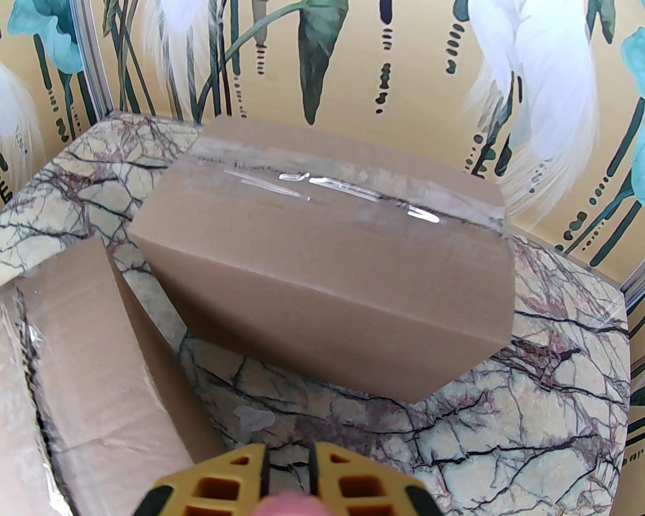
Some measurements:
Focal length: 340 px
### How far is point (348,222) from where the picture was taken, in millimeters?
about 185 mm

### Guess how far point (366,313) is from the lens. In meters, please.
about 0.169 m

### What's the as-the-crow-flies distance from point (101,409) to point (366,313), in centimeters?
about 13.8 cm

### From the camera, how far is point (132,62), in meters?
about 0.535 m

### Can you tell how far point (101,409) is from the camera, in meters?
about 0.122 m

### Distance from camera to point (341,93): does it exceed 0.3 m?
yep

